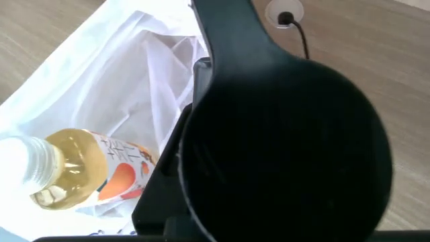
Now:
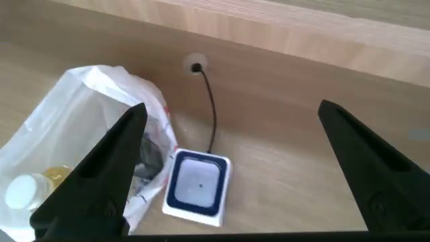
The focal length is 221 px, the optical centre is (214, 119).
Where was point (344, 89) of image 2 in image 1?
out of view
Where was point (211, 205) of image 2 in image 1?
out of view
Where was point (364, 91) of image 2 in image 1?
out of view
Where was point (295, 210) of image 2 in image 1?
out of view
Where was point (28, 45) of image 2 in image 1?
out of view
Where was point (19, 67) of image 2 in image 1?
out of view
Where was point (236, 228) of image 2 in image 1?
out of view
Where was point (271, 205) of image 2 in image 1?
out of view
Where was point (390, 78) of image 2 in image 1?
out of view
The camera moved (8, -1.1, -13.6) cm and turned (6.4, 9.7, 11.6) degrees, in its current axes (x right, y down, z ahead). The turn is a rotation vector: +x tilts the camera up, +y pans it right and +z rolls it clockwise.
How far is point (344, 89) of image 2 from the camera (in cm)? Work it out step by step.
In image 1: out of view, so can't triangulate
Estimated depth ≈ 43.4 cm
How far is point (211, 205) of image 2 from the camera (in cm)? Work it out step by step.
In image 1: out of view, so can't triangulate
Estimated depth ≈ 32.6 cm
